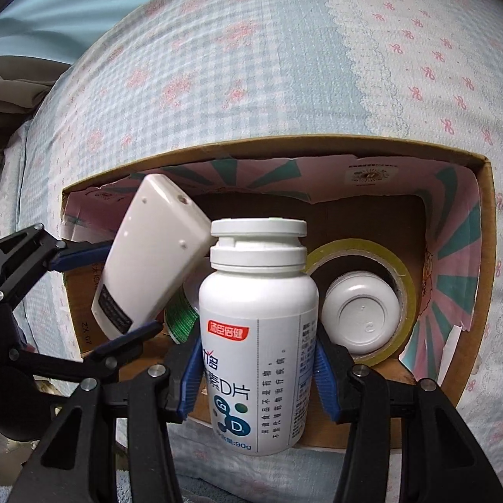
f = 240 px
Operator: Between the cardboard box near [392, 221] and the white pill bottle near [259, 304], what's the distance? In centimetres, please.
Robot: I'd say 12.8 centimetres.
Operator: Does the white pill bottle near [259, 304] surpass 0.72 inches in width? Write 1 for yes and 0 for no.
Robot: 1
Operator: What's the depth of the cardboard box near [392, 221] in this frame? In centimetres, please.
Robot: The depth is 15.0 centimetres.
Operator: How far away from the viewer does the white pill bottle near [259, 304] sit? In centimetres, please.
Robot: Around 7.8 centimetres.
